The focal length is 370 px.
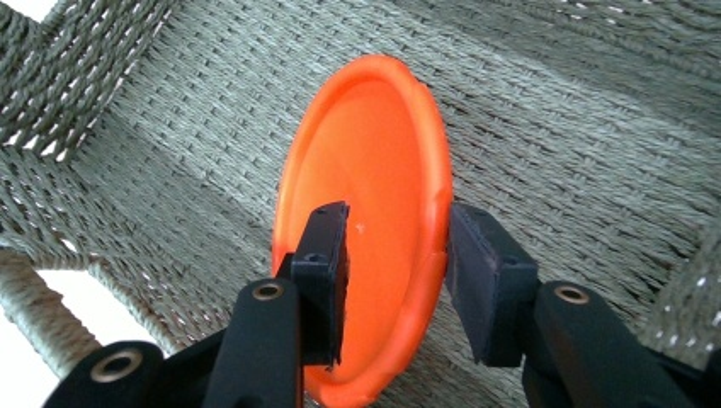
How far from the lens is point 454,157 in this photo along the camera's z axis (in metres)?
0.213

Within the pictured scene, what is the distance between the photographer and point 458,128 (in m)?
0.216

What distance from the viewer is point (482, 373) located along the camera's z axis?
0.623 ft

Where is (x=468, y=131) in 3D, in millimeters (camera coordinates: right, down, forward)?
(63, -42, 214)

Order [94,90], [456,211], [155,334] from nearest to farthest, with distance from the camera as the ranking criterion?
1. [456,211]
2. [155,334]
3. [94,90]

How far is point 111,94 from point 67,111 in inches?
1.31

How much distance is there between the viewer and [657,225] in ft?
0.594

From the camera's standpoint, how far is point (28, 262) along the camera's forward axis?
154mm

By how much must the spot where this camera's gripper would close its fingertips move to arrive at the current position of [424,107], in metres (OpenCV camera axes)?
(0.012, -0.037, 0.006)

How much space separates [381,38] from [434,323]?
0.180 m

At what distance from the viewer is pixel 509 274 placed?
0.071m

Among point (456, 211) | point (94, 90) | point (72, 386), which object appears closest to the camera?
point (72, 386)

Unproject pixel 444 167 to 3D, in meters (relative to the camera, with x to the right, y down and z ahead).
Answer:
(0.024, -0.010, 0.107)

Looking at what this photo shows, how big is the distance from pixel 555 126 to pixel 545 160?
0.020m

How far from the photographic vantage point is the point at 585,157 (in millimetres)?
195

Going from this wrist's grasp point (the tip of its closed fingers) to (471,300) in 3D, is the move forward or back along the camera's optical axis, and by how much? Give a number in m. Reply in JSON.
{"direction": "back", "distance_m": 0.029}

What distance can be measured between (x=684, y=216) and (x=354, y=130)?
166mm

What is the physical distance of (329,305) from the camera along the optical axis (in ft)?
0.242

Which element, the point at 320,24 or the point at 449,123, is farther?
the point at 320,24

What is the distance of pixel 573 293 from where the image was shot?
0.069 meters

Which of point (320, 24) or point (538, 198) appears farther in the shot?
point (320, 24)

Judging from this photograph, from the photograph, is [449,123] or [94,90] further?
[94,90]

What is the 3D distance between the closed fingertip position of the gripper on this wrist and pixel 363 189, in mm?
66

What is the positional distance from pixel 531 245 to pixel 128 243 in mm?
237

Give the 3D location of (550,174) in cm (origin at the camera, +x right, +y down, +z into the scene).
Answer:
(10.2, -1.6, 19.8)

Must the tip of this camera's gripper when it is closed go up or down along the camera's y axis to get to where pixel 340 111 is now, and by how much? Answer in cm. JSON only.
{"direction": "up", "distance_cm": 5.5}

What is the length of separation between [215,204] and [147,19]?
0.156 meters
